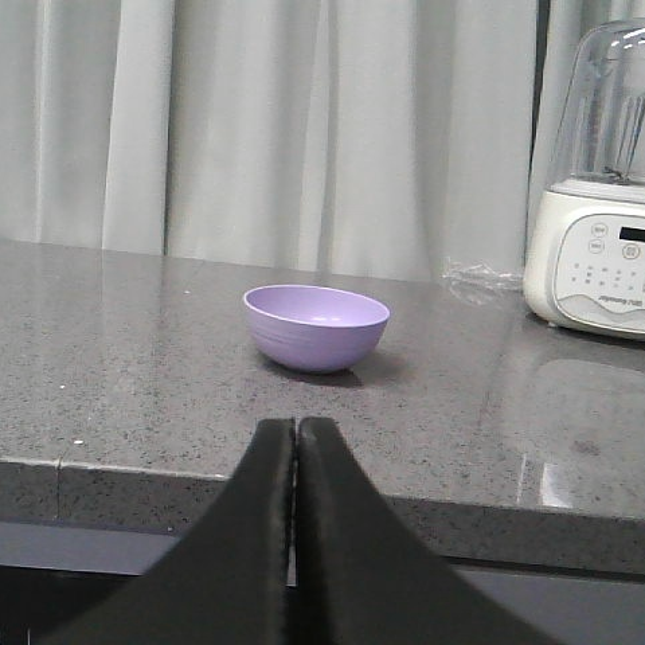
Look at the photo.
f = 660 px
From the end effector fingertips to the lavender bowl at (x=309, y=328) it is 42.3 centimetres.
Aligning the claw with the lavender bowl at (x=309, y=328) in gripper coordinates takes 1.3 centimetres right and 14.5 centimetres down.
